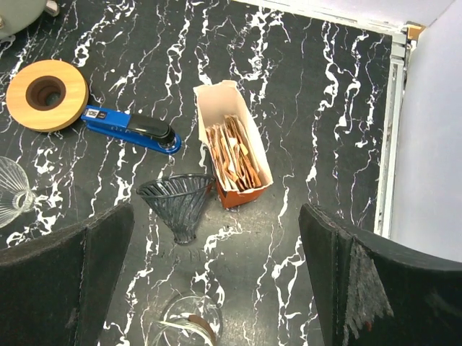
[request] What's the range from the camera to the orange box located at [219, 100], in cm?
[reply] The orange box located at [219, 100] sits about 35.3 cm away.
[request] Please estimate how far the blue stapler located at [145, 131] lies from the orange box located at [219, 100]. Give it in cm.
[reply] 12.0 cm or so.
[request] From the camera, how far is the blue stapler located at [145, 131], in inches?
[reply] Close to 15.7 in.
